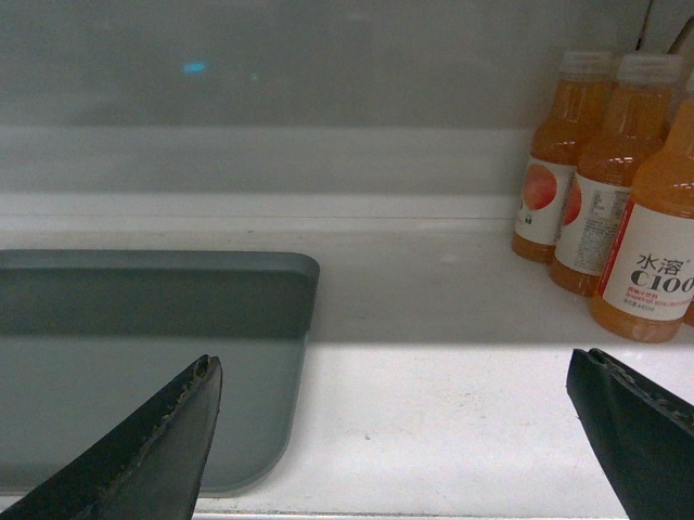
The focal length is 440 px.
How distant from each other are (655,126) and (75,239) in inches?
23.22

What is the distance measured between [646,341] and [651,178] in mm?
131

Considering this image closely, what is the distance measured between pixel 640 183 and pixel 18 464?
43.5 cm

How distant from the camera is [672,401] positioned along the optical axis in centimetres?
8.4

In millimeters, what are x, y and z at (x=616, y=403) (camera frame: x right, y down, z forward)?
(51, 27, 85)

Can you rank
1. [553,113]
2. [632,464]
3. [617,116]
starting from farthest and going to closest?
[553,113], [617,116], [632,464]

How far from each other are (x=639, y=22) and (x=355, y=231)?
35.1 centimetres

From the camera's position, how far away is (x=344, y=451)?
0.254m

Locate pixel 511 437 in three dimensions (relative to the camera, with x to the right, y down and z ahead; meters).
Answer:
(0.095, 0.104, 0.264)

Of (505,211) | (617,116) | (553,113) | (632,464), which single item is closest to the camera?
(632,464)

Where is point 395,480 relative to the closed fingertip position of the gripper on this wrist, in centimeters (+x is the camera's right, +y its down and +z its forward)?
(1.3, 9.4, 13.7)

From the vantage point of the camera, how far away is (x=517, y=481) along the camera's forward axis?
0.238 metres

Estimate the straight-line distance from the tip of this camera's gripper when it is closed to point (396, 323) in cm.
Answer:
27.0

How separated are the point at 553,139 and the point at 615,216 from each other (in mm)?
96

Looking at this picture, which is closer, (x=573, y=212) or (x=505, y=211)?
(x=573, y=212)

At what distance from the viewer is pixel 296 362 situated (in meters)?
0.317

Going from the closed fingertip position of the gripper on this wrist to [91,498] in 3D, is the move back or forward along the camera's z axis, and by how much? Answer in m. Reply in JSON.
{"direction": "back", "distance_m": 0.041}

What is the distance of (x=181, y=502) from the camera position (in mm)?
83

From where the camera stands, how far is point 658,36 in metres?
0.422

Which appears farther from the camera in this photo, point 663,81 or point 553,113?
point 553,113

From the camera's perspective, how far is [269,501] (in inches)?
8.89

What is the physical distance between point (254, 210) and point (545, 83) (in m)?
0.345

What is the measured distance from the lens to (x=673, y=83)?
0.332 metres

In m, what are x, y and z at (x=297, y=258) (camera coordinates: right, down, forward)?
(-0.056, -0.009, 0.431)

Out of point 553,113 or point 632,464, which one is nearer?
point 632,464

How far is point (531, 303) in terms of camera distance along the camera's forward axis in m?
0.395

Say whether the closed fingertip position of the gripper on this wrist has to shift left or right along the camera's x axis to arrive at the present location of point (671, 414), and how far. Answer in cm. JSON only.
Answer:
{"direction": "right", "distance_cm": 4.8}
